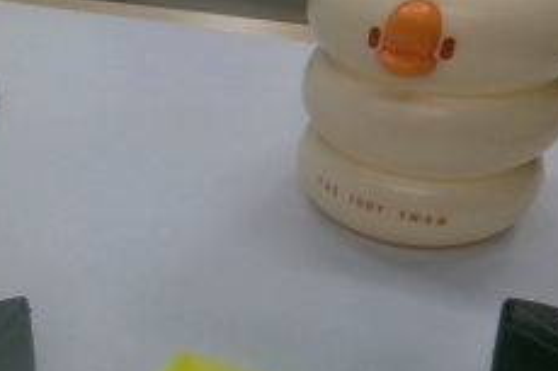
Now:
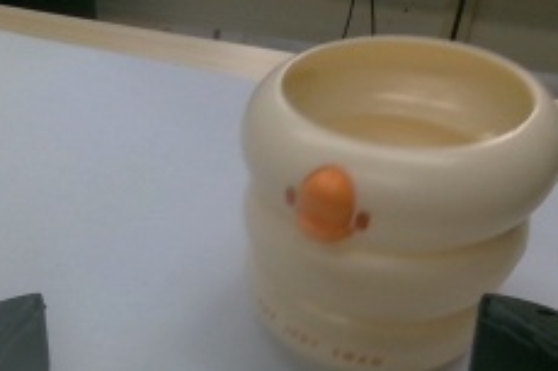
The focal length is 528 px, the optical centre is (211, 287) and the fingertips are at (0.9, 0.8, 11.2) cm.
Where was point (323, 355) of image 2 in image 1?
[388, 220]
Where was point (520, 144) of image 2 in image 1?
out of view
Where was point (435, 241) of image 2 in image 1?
[510, 74]
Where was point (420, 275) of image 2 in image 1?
[492, 118]
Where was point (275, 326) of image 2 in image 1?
[337, 199]
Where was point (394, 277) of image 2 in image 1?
[466, 122]
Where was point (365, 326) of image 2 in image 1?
[432, 184]
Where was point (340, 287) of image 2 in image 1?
[412, 140]
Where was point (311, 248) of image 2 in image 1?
[381, 103]
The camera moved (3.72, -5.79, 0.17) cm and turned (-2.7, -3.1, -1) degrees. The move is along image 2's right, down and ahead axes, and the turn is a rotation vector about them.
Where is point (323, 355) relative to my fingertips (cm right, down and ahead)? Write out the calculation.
Match in image 1: (388, 220)
Lens distortion: small
Corrected for the turn = (388, 220) rotated by (2.7, 3.1, 1) degrees = (423, 196)
Disparity in y = 196 − 355 = -159 px
Pixels from centre = 196 − 287 = -91 px
Depth = (focal length × move down − pixels from centre × move ahead) ÷ disparity = (528 × (-5.79) − (-91) × 0.17) ÷ (-159) = (-3057.12 − (-15.47)) ÷ (-159) = -3041.65 ÷ (-159) = 19.1 cm
Right of the camera = (x − centre x) × depth ÷ focal length = (323 − 211) × 19.1 ÷ 528 = 4.1 cm
Down from the camera = (y − centre y) × depth ÷ focal length = (355 − 287) × 19.1 ÷ 528 = 2.5 cm
Offset = (right, down, depth) − fingertips = (4.1, 2.5, 19.1) − (0.9, 0.8, 11.2) = (3.2, 1.7, 7.9) cm
Between the fingers? no
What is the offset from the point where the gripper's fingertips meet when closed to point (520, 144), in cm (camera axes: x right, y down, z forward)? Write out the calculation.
Match in image 1: out of view, so can't triangulate
Depth ≈ 14.5 cm
Right of the camera = (x − centre x) × depth ÷ focal length = (520 − 211) × 14.5 ÷ 528 = 8.5 cm
Down from the camera = (y − centre y) × depth ÷ focal length = (144 − 287) × 14.5 ÷ 528 = -3.9 cm
Offset = (right, down, depth) − fingertips = (8.5, -3.9, 14.5) − (0.9, 0.8, 11.2) = (7.6, -4.7, 3.3) cm
Between the fingers? no
